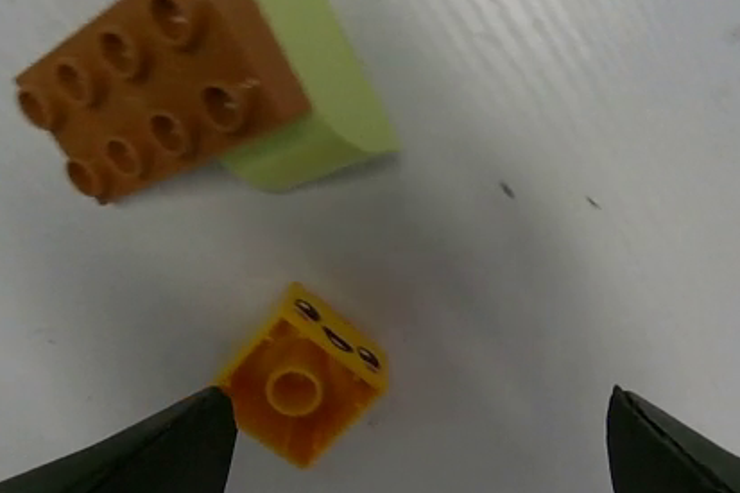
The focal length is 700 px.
> Would shifting the orange lego at (160, 69) to the right, in the camera's view, reduce its clearance from the lime green lego at (303, 77)?
Yes
> Suppose the lime green lego at (303, 77) stays put and the orange lego at (160, 69) is blown away from it. Would the orange lego at (160, 69) drift to the right in the photo?
No
> If y increases upward from the bottom of the image, is the y of the lime green lego at (303, 77) minus the y of the small yellow lego at (303, 373) negative or positive?
Positive
